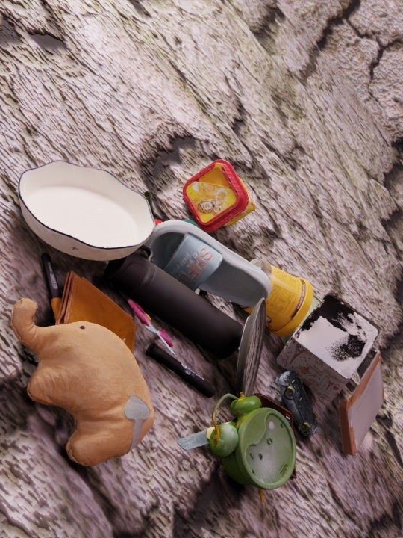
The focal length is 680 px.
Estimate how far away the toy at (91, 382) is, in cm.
84.6
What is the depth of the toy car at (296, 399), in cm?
121.3
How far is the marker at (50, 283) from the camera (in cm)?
93.6
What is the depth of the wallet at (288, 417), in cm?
112.8
